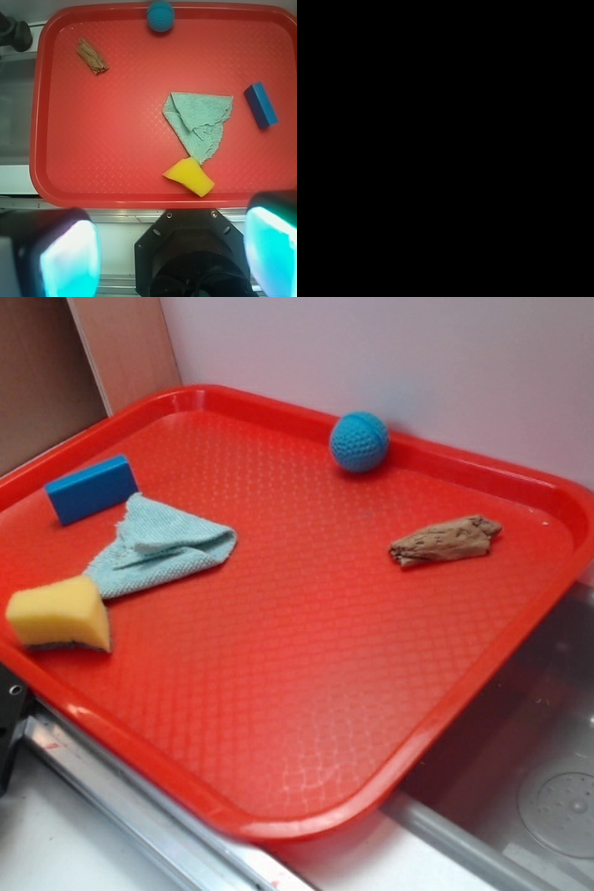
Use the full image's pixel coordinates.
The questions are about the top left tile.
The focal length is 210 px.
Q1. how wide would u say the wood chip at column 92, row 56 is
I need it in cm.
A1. Approximately 2.4 centimetres.

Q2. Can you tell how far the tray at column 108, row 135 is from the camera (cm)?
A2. Approximately 29.0 centimetres.

